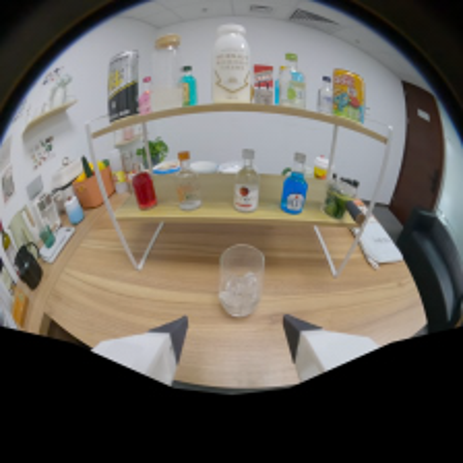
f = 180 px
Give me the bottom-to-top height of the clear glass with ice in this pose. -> 5.3 inches
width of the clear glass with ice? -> 2.1 inches
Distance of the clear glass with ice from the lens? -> 11.8 inches
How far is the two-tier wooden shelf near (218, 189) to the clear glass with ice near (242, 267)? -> 6.6 inches
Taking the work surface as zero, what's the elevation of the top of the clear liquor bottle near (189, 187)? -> 9.7 inches
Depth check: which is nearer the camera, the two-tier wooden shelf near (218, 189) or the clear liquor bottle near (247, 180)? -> the clear liquor bottle
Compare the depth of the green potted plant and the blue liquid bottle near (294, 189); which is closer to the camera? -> the blue liquid bottle
